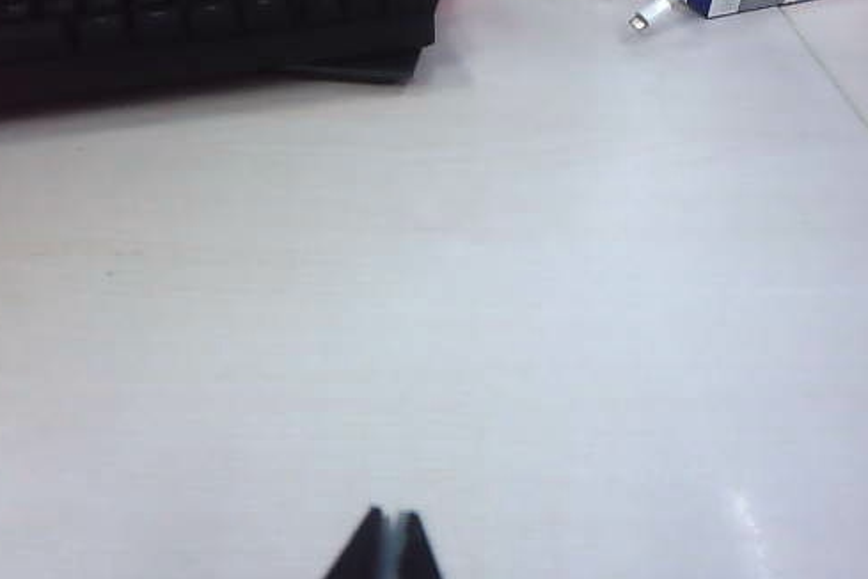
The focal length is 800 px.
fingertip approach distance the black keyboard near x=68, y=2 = 299 mm
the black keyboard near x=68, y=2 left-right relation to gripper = left
